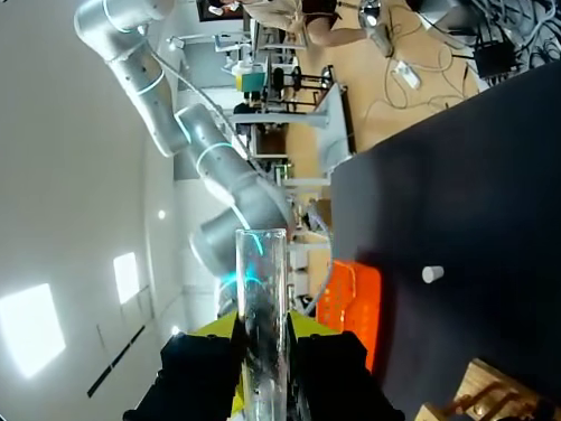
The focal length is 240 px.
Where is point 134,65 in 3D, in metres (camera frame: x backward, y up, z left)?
(-0.354, 0.308, 0.290)

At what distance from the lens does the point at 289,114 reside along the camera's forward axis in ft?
7.638

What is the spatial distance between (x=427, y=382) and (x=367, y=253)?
0.293m

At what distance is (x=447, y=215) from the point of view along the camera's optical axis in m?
0.257

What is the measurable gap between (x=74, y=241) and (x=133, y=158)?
189.2cm

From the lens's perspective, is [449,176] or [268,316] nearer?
[268,316]

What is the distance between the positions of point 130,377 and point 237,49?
21.078 ft

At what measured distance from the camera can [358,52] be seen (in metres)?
1.668

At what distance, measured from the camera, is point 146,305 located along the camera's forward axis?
311.5 centimetres

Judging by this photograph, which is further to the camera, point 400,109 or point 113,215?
point 113,215

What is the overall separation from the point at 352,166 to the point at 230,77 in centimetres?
578.4

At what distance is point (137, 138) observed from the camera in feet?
10.491

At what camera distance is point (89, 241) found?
6.156 ft

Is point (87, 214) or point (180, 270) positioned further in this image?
point (180, 270)

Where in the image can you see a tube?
[261, 281]

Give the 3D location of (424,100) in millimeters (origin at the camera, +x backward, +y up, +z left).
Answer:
(-1075, 639, -836)

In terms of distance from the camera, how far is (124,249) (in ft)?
8.899

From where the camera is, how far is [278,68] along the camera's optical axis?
99.35 inches
